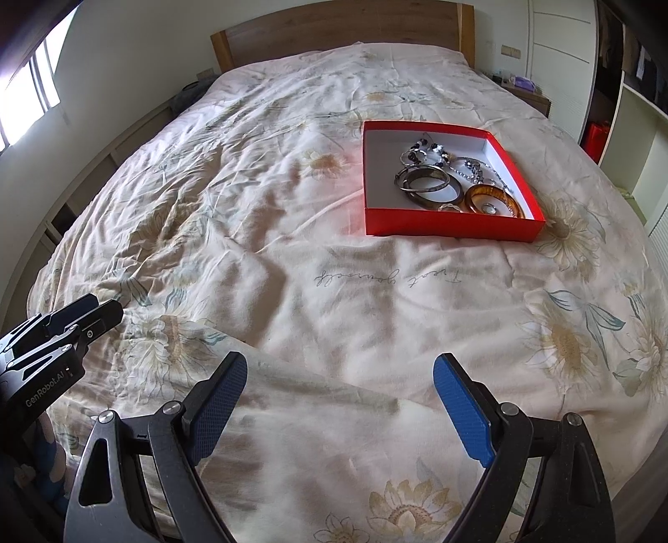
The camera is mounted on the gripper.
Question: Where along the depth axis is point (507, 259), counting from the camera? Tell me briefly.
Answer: Its depth is about 21.8 cm.

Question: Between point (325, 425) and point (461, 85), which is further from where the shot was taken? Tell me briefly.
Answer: Looks like point (461, 85).

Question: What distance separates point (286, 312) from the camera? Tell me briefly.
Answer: Roughly 23.0 cm.

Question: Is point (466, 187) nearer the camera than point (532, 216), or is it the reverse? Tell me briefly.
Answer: Point (532, 216) is in front.

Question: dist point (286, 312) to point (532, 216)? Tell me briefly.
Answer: Around 29.3 cm.

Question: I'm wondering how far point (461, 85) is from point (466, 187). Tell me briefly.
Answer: I get 69.6 cm.

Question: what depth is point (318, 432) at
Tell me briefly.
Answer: That's 16.2 cm.

